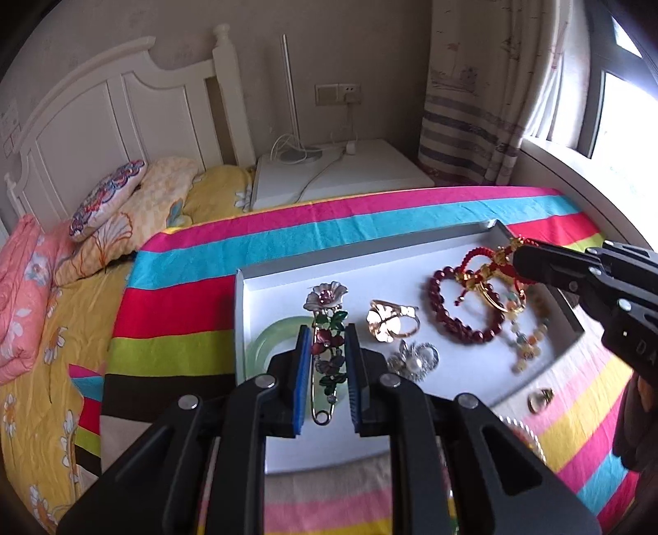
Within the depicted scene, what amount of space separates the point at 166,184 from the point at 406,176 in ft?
2.47

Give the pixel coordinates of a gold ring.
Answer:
(541, 398)

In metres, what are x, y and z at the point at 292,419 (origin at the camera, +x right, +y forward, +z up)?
(-0.011, 0.066, -0.045)

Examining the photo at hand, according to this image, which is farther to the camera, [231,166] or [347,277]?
[231,166]

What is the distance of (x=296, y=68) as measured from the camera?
689 mm

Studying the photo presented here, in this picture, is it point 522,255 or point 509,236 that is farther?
point 509,236

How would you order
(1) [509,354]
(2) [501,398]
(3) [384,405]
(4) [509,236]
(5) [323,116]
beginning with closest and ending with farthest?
(3) [384,405] < (2) [501,398] < (1) [509,354] < (4) [509,236] < (5) [323,116]

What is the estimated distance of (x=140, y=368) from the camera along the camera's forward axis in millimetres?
180

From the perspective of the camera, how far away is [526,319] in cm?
18.8

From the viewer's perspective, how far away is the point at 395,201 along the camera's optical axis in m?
0.33

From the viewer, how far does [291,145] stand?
30.63 inches

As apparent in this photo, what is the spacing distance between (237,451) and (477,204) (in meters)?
0.40

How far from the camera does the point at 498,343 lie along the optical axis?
17.8 cm

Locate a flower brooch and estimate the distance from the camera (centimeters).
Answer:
(327, 325), 12.8 centimeters

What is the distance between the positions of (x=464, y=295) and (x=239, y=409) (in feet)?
0.71

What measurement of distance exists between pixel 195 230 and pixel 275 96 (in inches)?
28.65

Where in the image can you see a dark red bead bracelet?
[457, 317]

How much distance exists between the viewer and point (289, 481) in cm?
12.4

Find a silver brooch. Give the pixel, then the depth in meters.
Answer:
[413,360], 0.165 meters

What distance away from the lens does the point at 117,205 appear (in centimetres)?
54.4

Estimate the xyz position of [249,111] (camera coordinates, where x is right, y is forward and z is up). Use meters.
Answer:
(-0.289, 0.771, 0.591)

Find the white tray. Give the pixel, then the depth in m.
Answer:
[280,283], 0.235 m
